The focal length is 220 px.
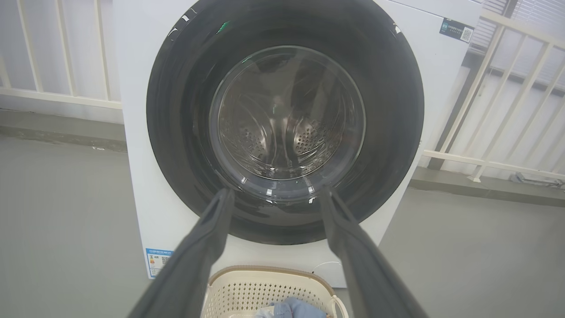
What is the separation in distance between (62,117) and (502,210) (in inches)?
113.35

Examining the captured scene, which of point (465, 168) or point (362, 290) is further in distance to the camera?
point (465, 168)

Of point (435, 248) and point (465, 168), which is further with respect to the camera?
point (465, 168)

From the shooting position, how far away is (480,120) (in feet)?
4.677

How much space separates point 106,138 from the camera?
119.2 centimetres

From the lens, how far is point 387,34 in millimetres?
319

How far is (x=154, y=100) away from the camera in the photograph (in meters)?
0.350

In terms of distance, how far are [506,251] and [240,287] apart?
124.8cm

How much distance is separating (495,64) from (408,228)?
116.2 centimetres

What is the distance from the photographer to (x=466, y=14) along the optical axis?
352 mm

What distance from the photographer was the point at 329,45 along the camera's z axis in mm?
342

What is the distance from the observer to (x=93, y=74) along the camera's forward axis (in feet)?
3.770

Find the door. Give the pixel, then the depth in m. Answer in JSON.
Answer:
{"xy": [176, 111], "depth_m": 0.365}

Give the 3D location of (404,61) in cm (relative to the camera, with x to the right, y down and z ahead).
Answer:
(19.3, -17.3, 33.6)

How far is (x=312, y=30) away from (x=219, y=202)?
1.103 feet

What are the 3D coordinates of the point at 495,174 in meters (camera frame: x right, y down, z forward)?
(1.613, 0.030, 1.586)

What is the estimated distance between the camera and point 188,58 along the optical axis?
330 mm
